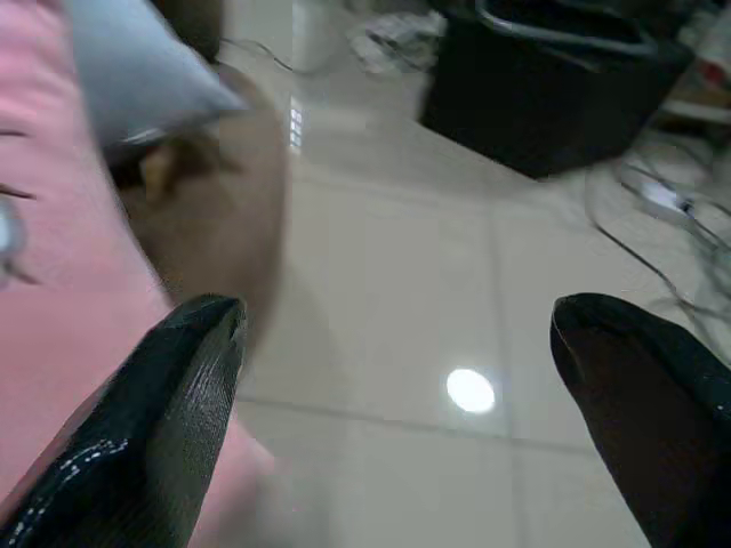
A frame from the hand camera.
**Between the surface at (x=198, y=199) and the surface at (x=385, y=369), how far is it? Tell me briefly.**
approx 19.1 in

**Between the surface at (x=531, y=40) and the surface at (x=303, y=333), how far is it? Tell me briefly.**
approx 31.8 in

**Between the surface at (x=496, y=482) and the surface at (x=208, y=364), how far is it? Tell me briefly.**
approx 31.3 in

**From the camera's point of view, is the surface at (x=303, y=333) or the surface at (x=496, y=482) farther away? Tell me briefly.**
Farther: the surface at (x=303, y=333)

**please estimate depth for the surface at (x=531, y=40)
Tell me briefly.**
Depth: 40.3 in.

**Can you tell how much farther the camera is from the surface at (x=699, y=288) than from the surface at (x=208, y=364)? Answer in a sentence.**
The surface at (x=699, y=288) is 38.8 in farther back.

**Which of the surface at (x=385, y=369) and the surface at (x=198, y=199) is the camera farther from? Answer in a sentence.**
The more distant is the surface at (x=385, y=369).

